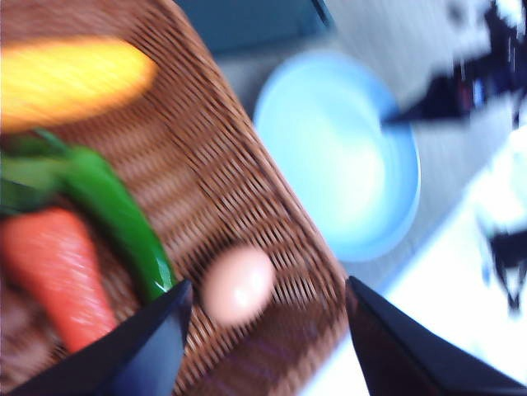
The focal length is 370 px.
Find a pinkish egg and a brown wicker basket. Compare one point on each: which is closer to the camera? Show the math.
Pinkish egg: pixel (240, 285), depth ≈ 25.0 cm
Brown wicker basket: pixel (223, 182), depth ≈ 28.9 cm
Depths: 25.0 < 28.9
Answer: pinkish egg
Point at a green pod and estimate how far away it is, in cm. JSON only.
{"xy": [116, 214], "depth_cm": 22.4}
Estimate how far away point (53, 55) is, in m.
0.22
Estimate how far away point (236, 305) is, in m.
0.25
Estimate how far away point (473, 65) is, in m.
0.39
